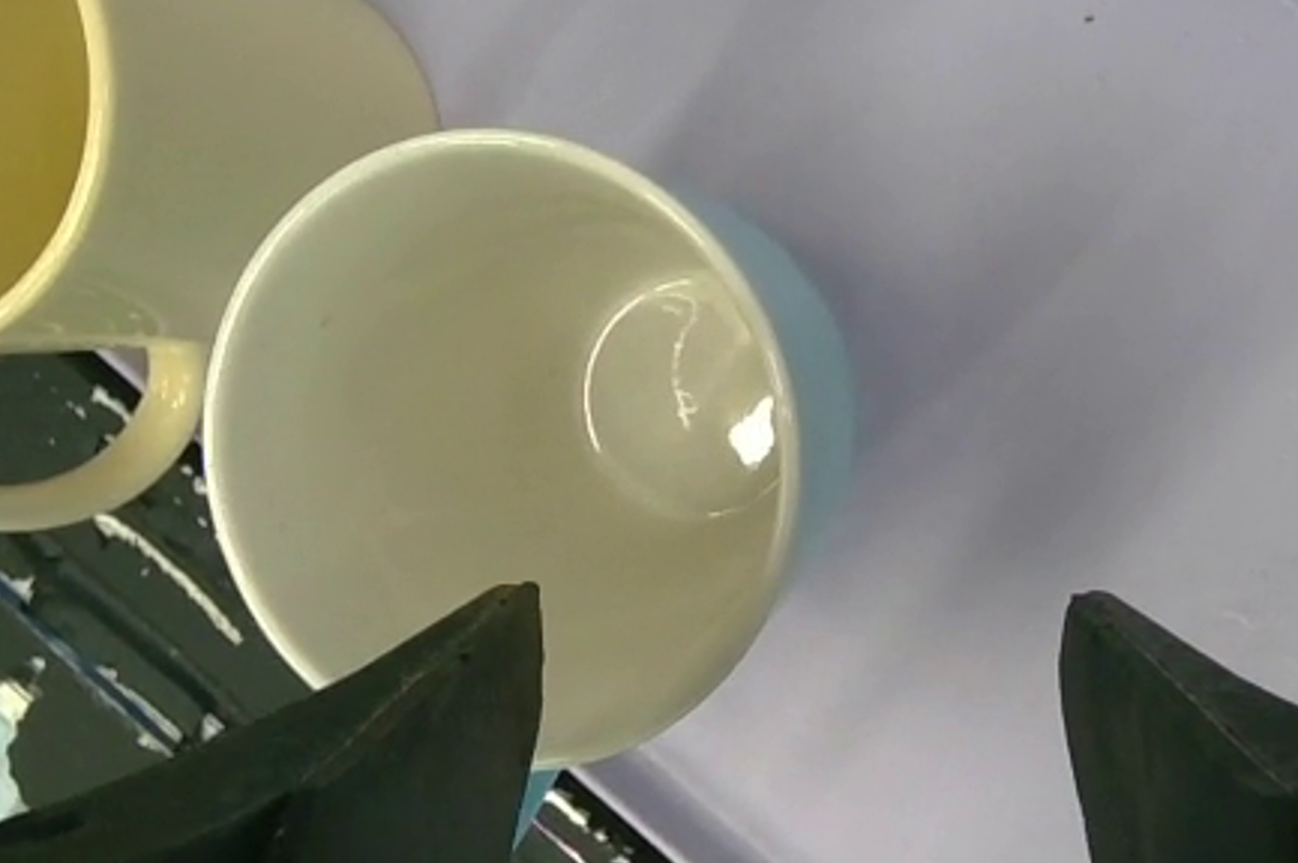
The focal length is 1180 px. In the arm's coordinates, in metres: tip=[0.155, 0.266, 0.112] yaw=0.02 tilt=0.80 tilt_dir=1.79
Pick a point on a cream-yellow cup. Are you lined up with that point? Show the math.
Cream-yellow cup: at (115, 88)
Spot straight below the gripper: (797, 615)
Error right in the image: about -0.099 m
Error up in the image: about 0.070 m
Image right, in the arm's axes = (cos(yaw), sin(yaw)) = (cos(0.02), sin(0.02)) = (1.000, 0.020)
Image up, in the arm's axes = (-sin(yaw), cos(yaw)) = (-0.020, 1.000)
Move = error right * image right + error up * image up = -0.099 * (1.000, 0.020) + 0.070 * (-0.020, 1.000) = (-0.100, 0.068) m
New position = tip + move = (0.155, 0.266) + (-0.100, 0.068) = (0.055, 0.334) m
Length of the move = sqrt((-0.100)^2 + 0.068^2) = 0.121 m
Lined up (within 0.02 m)? 0.121 >= 0.02, so no
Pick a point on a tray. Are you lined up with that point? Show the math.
Tray: at (1260, 328)
Spot straight below the gripper: (797, 615)
Error right in the image: about 0.071 m
Error up in the image: about 0.040 m
Image right, in the arm's axes = (cos(yaw), sin(yaw)) = (cos(0.02), sin(0.02)) = (1.000, 0.020)
Image up, in the arm's axes = (-sin(yaw), cos(yaw)) = (-0.020, 1.000)
Move = error right * image right + error up * image up = 0.071 * (1.000, 0.020) + 0.040 * (-0.020, 1.000) = (0.070, 0.041) m
New position = tip + move = (0.155, 0.266) + (0.070, 0.041) = (0.225, 0.307) m
Length of the move = sqrt(0.070^2 + 0.041^2) = 0.081 m
Lined up (within 0.02 m)? 0.081 >= 0.02, so no
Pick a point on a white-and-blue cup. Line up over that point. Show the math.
White-and-blue cup: at (508, 364)
Spot straight below the gripper: (797, 615)
Error right in the image: about -0.068 m
Error up in the image: about 0.031 m
Image right, in the arm's axes = (cos(yaw), sin(yaw)) = (cos(0.02), sin(0.02)) = (1.000, 0.020)
Image up, in the arm's axes = (-sin(yaw), cos(yaw)) = (-0.020, 1.000)
Move = error right * image right + error up * image up = -0.068 * (1.000, 0.020) + 0.031 * (-0.020, 1.000) = (-0.069, 0.030) m
New position = tip + move = (0.155, 0.266) + (-0.069, 0.030) = (0.086, 0.296) m
Length of the move = sqrt((-0.069)^2 + 0.030^2) = 0.075 m
Lined up before the move (within 0.02 m)? 0.075 >= 0.02, so no
